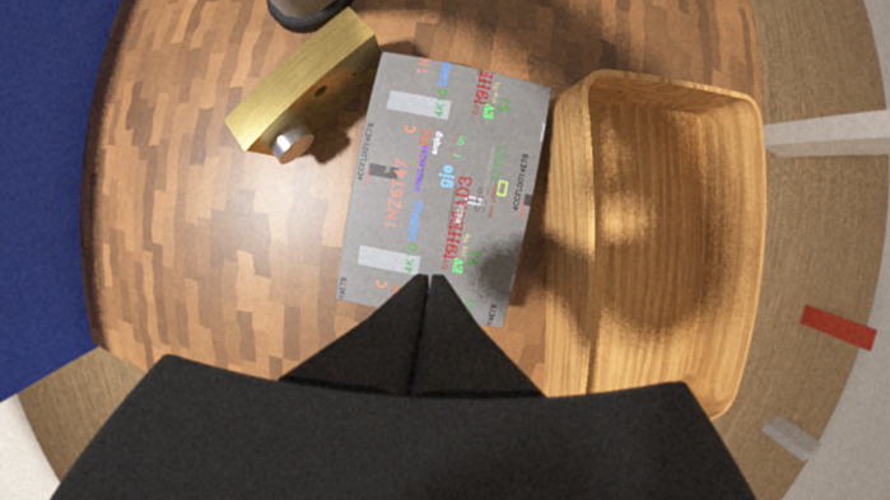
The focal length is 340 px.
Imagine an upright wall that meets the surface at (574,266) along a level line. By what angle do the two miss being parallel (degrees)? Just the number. 0
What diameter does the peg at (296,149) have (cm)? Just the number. 3.4
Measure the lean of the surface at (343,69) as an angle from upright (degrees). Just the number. 1
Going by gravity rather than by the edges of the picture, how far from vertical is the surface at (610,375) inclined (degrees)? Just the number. 90
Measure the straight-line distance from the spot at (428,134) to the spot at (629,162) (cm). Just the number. 20.2
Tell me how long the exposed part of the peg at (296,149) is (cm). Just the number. 1.5
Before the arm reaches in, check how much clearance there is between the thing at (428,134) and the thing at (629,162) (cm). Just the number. 1.1
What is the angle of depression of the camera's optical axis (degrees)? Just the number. 80
